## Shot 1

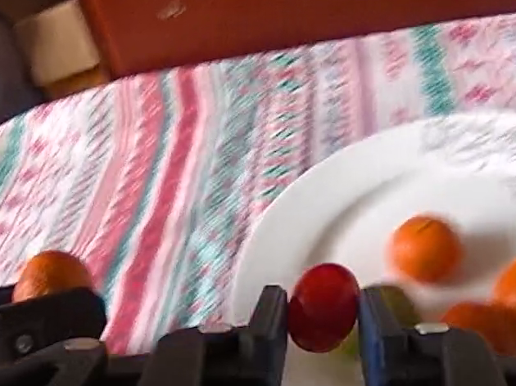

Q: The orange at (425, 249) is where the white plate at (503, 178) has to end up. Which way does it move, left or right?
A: left
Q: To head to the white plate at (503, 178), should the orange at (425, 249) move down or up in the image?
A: up
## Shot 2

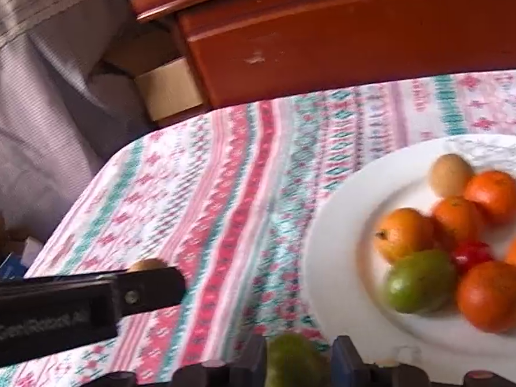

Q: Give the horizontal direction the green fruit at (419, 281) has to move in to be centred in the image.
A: left
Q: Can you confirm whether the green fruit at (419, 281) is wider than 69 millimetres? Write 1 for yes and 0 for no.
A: 0
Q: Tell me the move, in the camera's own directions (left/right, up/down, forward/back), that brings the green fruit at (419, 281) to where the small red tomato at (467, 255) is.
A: right 26 millimetres, up 12 millimetres, forward 6 millimetres
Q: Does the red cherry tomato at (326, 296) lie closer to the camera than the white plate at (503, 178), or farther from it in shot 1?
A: closer
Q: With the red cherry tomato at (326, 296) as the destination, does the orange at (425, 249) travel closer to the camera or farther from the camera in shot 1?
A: closer
